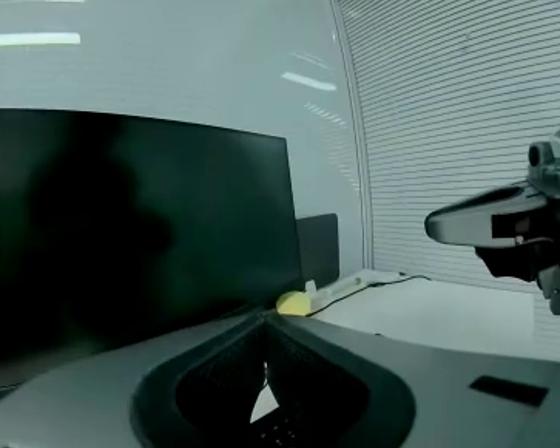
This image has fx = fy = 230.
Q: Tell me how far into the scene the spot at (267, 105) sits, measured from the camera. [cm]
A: 66.0 centimetres
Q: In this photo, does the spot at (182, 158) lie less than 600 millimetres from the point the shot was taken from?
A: yes
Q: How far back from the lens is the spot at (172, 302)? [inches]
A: 13.4 inches
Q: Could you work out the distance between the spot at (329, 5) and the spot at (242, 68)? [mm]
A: 731 millimetres
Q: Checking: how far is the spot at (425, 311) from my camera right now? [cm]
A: 55.0 centimetres
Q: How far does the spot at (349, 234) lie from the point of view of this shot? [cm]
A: 91.7 centimetres
